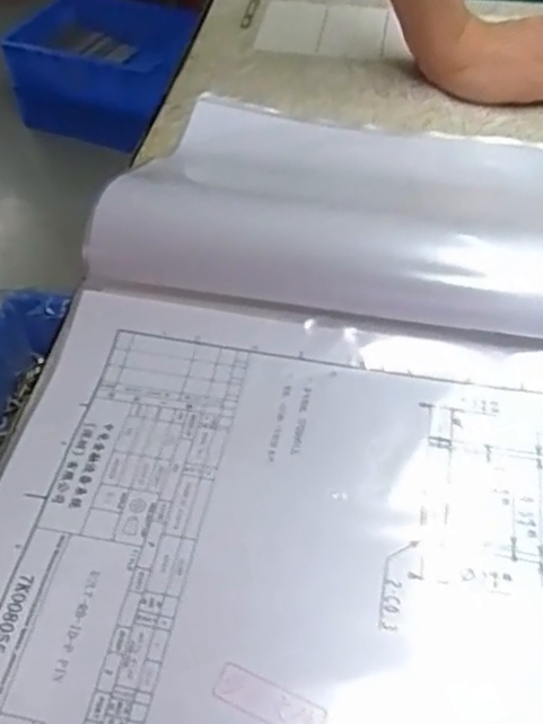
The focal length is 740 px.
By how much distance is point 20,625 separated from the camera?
240mm

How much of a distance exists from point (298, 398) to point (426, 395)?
0.053m

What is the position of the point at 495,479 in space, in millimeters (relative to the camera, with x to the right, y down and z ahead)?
(84, 46, 282)

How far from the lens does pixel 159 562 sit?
0.256 meters

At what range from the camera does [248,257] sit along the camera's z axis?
13.65 inches

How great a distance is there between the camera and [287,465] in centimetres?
28.6

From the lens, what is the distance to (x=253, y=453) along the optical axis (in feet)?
0.949

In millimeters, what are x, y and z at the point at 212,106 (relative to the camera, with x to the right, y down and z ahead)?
(-38, -157, 478)

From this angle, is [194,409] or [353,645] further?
[194,409]

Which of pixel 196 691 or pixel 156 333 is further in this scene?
pixel 156 333

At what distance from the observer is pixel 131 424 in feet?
0.982

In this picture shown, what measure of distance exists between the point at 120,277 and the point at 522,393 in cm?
18.4

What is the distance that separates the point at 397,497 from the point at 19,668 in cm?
14.6

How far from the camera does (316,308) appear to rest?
0.336m

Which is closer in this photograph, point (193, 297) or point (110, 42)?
point (193, 297)

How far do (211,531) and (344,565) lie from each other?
0.161ft

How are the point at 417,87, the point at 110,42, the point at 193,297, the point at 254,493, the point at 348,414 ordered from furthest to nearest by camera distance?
the point at 110,42 > the point at 417,87 > the point at 193,297 > the point at 348,414 > the point at 254,493

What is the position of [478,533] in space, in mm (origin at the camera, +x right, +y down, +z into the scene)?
(74, 63, 267)

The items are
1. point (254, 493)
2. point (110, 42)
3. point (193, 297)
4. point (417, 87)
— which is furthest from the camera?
point (110, 42)

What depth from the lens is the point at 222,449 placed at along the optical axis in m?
0.291

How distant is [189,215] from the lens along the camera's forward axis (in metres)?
0.358

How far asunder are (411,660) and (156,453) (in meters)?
0.122

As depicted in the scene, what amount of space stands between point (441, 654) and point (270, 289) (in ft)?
0.568
